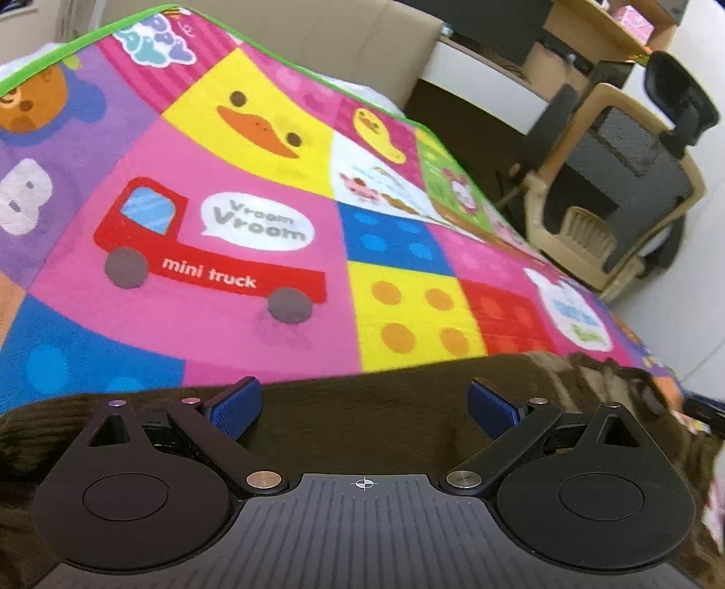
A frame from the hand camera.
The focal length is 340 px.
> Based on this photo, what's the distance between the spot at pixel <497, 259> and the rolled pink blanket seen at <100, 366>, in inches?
I don't see any rolled pink blanket in this image.
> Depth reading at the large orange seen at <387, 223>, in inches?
I can't spot any large orange.
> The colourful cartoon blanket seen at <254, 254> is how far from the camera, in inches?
8.5 in.
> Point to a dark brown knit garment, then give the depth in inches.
<363, 399>, 6.2 in
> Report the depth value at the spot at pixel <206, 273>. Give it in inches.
7.4 in.
